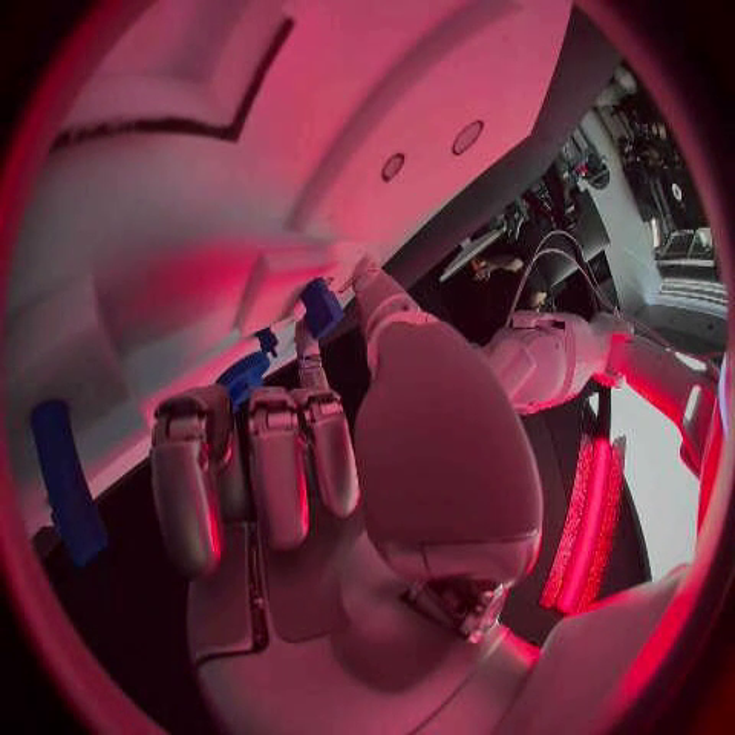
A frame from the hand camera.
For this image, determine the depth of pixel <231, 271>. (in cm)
7.4 centimetres

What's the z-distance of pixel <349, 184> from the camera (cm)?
6.9 centimetres

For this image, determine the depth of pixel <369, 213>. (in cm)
9.9 centimetres

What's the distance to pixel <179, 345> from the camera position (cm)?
8.0 centimetres

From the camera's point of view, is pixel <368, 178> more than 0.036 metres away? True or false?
true

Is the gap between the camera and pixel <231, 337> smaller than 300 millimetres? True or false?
true

